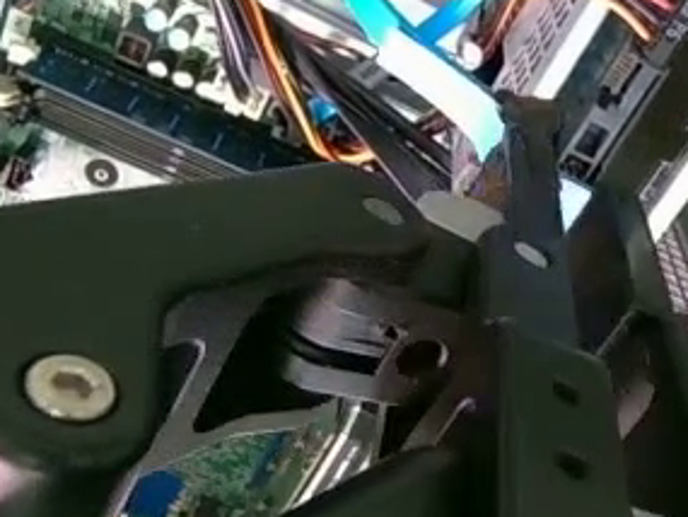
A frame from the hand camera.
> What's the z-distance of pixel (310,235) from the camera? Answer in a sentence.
It's 102 mm away.
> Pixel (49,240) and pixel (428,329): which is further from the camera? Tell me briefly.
Pixel (428,329), by depth.
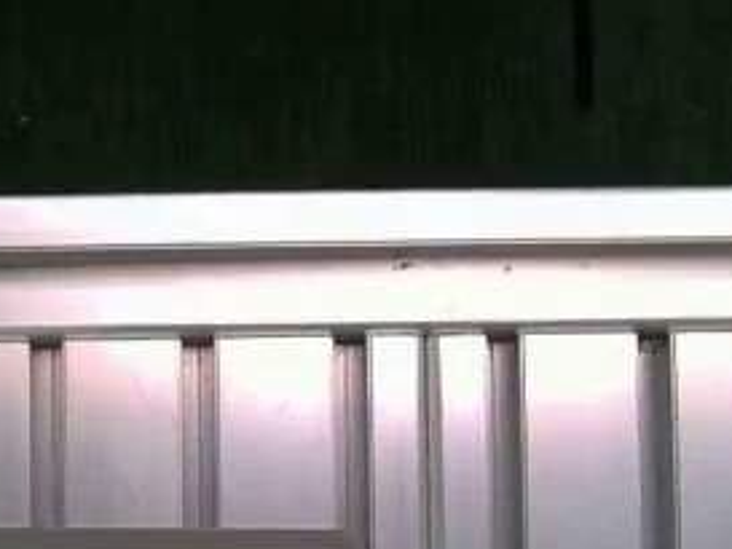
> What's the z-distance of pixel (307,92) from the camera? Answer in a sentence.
It's 1142 mm away.
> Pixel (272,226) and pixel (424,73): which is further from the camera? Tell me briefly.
Pixel (424,73), by depth.
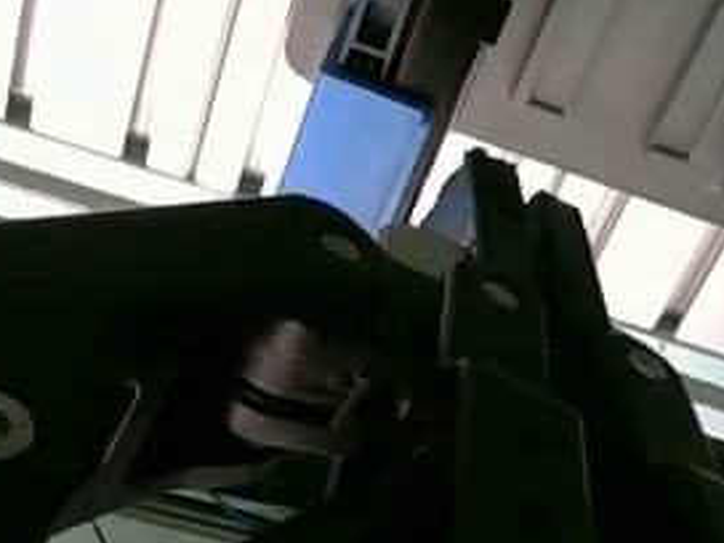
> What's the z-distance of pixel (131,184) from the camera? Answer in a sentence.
It's 371 mm away.
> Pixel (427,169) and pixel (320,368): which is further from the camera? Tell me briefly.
Pixel (427,169), by depth.
